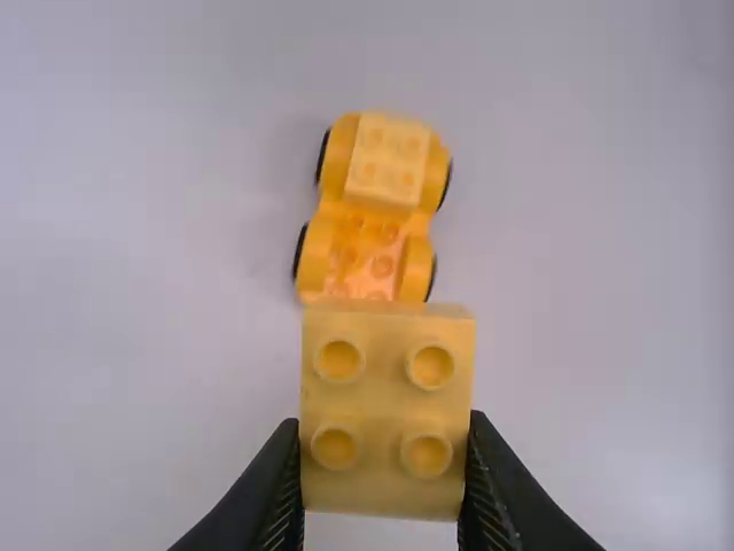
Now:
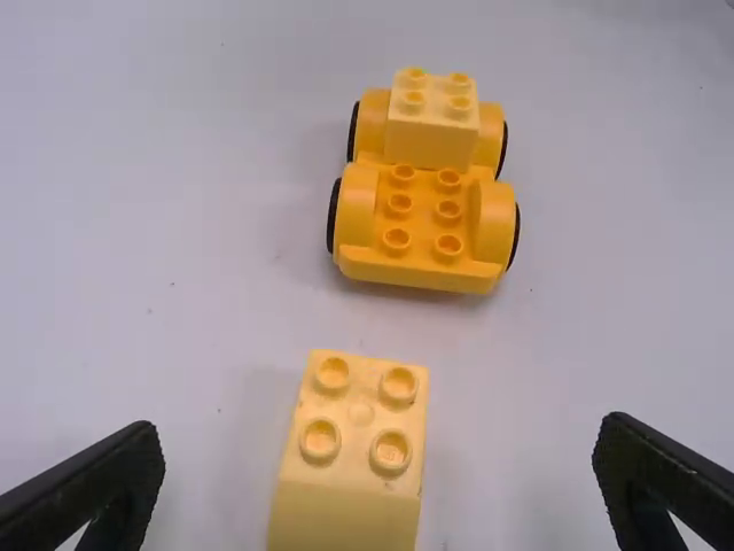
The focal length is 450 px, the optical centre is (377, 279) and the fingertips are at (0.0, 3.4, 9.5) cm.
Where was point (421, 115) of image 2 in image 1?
[373, 187]
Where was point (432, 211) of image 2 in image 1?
[372, 264]
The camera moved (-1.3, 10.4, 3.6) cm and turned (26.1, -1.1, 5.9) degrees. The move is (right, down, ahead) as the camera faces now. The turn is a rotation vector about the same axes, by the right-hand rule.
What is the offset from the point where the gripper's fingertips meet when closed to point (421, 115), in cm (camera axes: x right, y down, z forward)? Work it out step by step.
Match in image 1: (373, 187)
Lens distortion: small
With the camera's turn undone = (373, 187) rotated by (-26.1, 1.1, -5.9) degrees = (383, 396)
Disparity in y = 396 − 115 = 281 px
Pixels from centre = 396 − 279 = 117 px
Depth = (focal length × move down − pixels from centre × move ahead) ÷ disparity = (450 × 10.4 − 117 × 3.6) ÷ 281 = (4680 − 421.2) ÷ 281 = 4258.8 ÷ 281 = 15.2 cm
Right of the camera = (x − centre x) × depth ÷ focal length = (421 − 377) × 15.2 ÷ 450 = 1.5 cm
Down from the camera = (y − centre y) × depth ÷ focal length = (115 − 279) × 15.2 ÷ 450 = -5.5 cm
From the fingertips = (right, down, depth) − fingertips = (1.5, -5.5, 15.2) − (0.0, 3.4, 9.5) = (1.5, -8.9, 5.7) cm
If I closed now, would that point be between the fingertips? no
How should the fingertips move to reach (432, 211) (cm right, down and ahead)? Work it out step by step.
Match in image 1: (372, 264)
Lens distortion: small
With the camera's turn undone = (372, 264) rotated by (-26.1, 1.1, -5.9) degrees = (390, 481)
Disparity in y = 481 − 211 = 270 px
Pixels from centre = 481 − 279 = 202 px
Depth = (focal length × move down − pixels from centre × move ahead) ÷ disparity = (450 × 10.4 − 202 × 3.6) ÷ 270 = (4680 − 727.2) ÷ 270 = 3952.8 ÷ 270 = 14.6 cm
Right of the camera = (x − centre x) × depth ÷ focal length = (432 − 377) × 14.6 ÷ 450 = 1.8 cm
Down from the camera = (y − centre y) × depth ÷ focal length = (211 − 279) × 14.6 ÷ 450 = -2.2 cm
From the fingertips = (right, down, depth) − fingertips = (1.8, -2.2, 14.6) − (0.0, 3.4, 9.5) = (1.8, -5.6, 5.1) cm
If I closed now, would that point be between the fingertips? no
